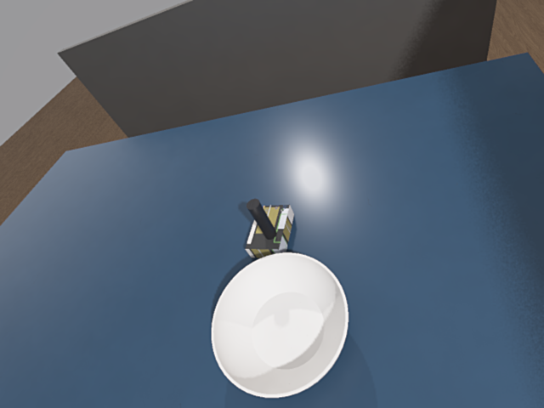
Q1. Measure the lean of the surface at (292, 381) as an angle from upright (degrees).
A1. 43

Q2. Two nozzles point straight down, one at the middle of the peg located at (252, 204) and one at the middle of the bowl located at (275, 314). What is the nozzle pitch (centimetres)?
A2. 10.6

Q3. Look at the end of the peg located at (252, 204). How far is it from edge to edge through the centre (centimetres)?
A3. 1.5

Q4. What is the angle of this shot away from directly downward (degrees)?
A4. 45

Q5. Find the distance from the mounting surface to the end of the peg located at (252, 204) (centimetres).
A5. 5.7

